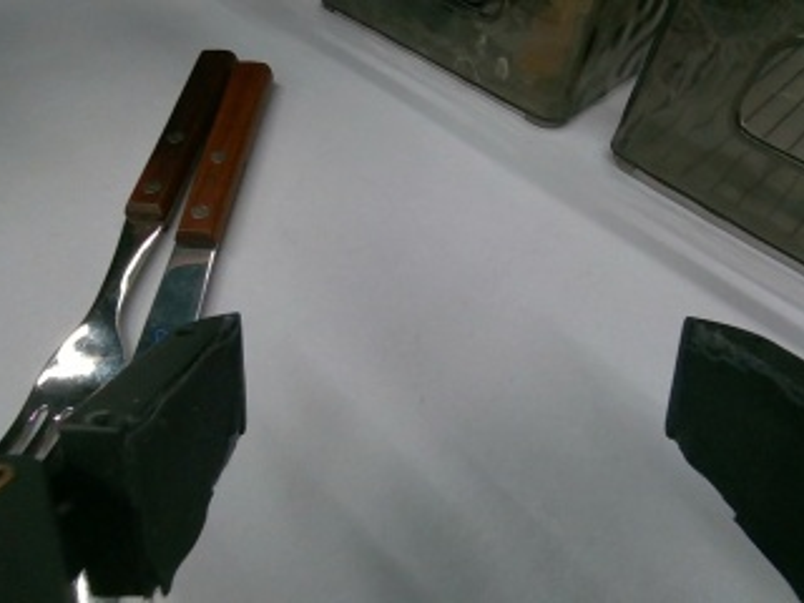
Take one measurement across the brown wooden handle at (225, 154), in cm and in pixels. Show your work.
Physical size ~ 1.4 cm
Endpoints: (206, 148), (244, 161)
Apparent size = sqrt((244 - 206)**2 + (161 - 148)**2) = 40 px
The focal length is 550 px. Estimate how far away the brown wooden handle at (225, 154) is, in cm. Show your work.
Distance from the camera = focal length * physical size / apparent size = 550 * 1.4 / 40 = 19.2 cm
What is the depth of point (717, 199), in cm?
18.5
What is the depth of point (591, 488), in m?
0.13
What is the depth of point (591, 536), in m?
0.12
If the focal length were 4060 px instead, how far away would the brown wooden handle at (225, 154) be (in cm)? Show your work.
Distance from the camera = focal length * physical size / apparent size = 4060 * 1.4 / 40 = 142.1 cm
